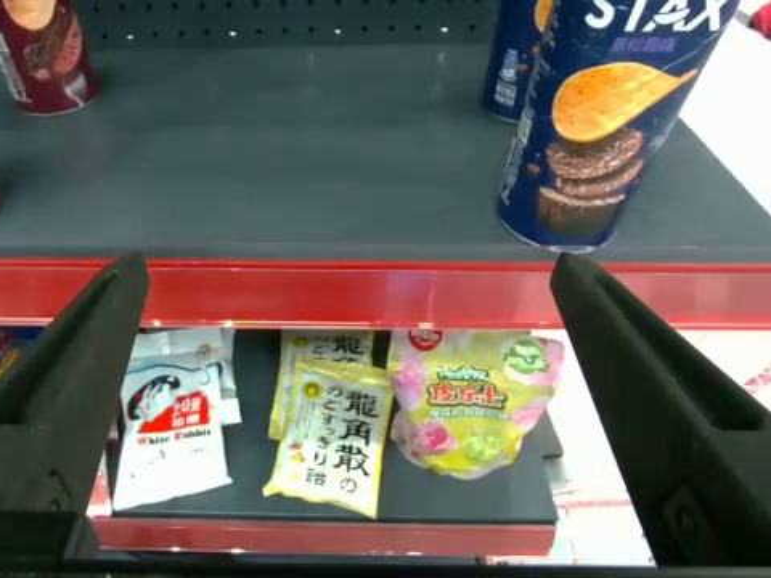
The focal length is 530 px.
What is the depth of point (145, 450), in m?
0.654
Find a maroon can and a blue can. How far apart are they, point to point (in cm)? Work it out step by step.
Maroon can: pixel (31, 26), depth ≈ 37.8 cm
Blue can: pixel (624, 47), depth ≈ 21.7 cm
Gap across the image ≈ 34.1 cm
Depth gap = 37.8 − 21.7 = 16.1 cm
Total distance = √(gap across the image² + depth gap²) = √(34.1² + 16.1²) = 37.7 cm
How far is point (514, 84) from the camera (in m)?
0.379
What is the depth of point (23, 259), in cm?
30.0
